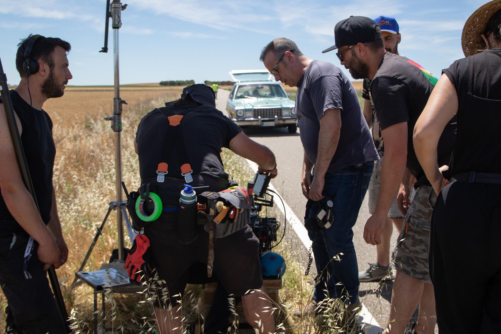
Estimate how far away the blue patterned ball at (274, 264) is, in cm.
277.3
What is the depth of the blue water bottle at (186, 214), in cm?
207.4
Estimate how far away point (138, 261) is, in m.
2.285
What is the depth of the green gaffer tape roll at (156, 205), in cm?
213.9
